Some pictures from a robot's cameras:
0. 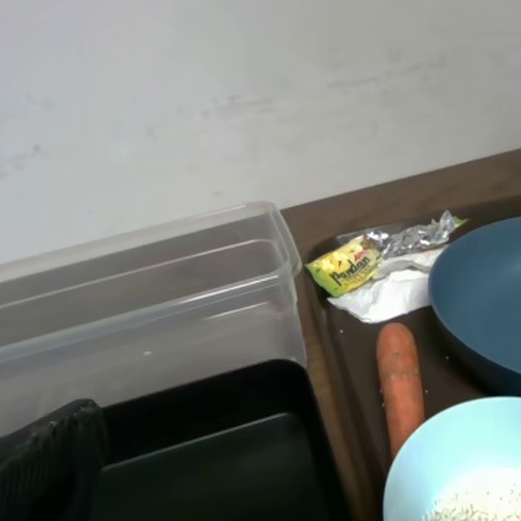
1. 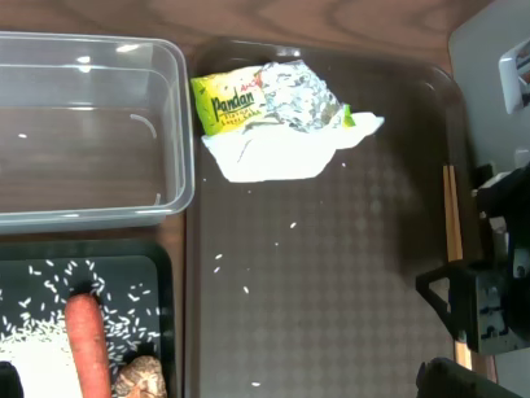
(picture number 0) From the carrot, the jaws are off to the left as seen in the photo.
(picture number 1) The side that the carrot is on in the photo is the left.
